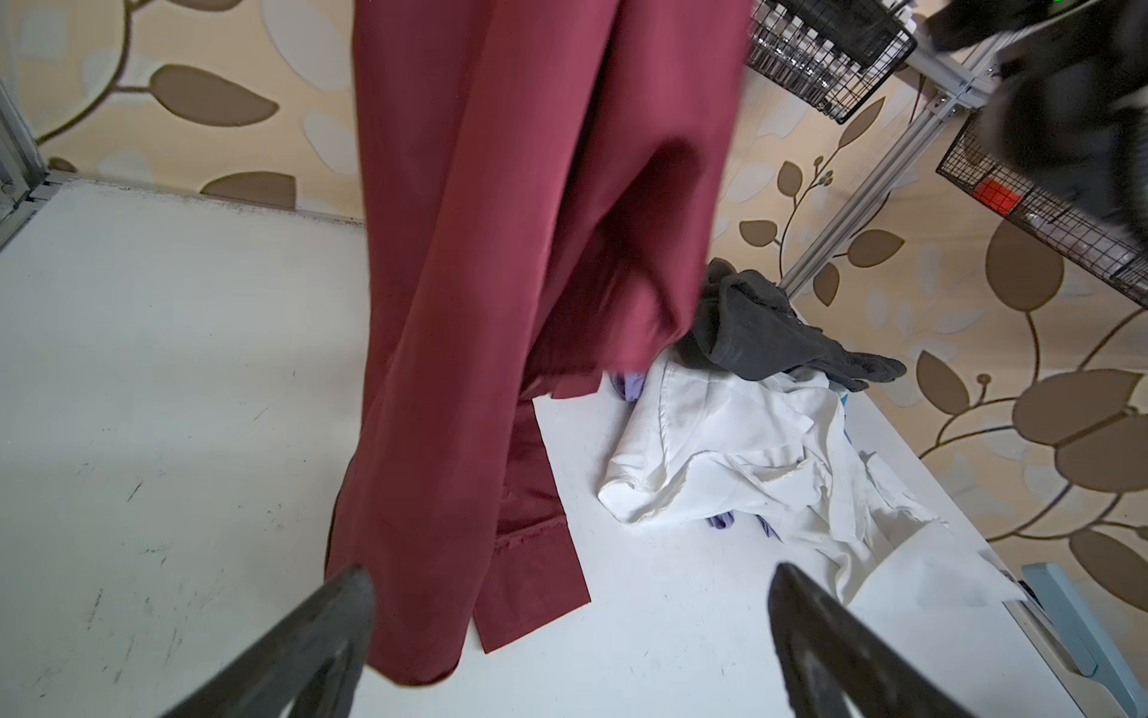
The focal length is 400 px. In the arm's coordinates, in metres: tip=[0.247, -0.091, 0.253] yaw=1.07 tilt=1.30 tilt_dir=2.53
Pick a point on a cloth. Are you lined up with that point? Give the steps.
Cloth: pixel (751, 337)
Going straight down, the gripper lands: below the picture
Gap right in the picture ≈ 0.250 m
Gap up in the picture ≈ 0.294 m
Picture right, in the arm's axes = (cos(yaw), sin(yaw)) = (cos(1.07), sin(1.07)) = (0.480, 0.877)
Picture up, in the arm's axes = (-sin(yaw), cos(yaw)) = (-0.877, 0.480)
Move = gap right * picture right + gap up * picture up = 0.250 * (0.480, 0.877) + 0.294 * (-0.877, 0.480) = (-0.138, 0.360) m
Goal = tip + move = (0.247, -0.091) + (-0.138, 0.360) = (0.109, 0.269) m
Length of the move = sqrt((-0.138)^2 + 0.360^2) = 0.386 m
Lined up (within 0.02 m)? 0.386 >= 0.02, so no
